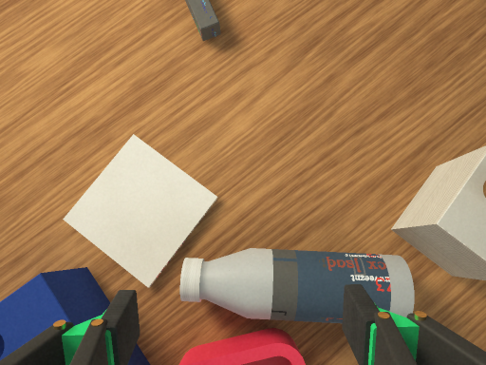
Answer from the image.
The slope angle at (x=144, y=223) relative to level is 0°.
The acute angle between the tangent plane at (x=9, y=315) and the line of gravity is 90°.
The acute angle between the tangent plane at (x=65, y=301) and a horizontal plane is 90°.
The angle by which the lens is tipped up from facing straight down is 10°.
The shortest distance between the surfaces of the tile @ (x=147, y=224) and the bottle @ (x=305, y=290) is 0.016 m.
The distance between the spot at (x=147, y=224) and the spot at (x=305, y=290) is 0.131 m.
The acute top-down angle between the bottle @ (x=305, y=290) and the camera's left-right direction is 3°.
